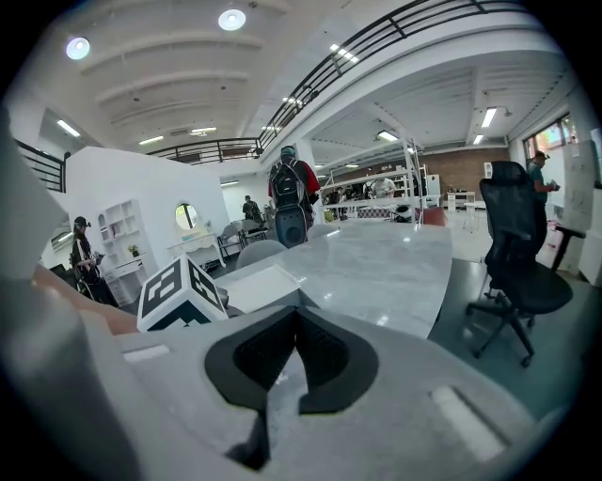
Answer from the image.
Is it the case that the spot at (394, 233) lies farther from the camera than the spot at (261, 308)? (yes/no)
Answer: Yes.
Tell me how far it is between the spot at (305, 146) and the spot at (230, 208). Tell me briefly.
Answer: approx 3.2m
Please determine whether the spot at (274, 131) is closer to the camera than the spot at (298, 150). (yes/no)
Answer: No.
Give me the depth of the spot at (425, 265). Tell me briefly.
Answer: Depth: 0.4m.
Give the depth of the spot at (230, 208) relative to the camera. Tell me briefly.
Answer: 4.6m.
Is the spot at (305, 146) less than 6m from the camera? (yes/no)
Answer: Yes.
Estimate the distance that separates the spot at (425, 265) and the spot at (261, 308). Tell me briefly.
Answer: Looks like 0.5m.
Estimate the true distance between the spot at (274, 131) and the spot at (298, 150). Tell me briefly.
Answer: Just about 1.9m.
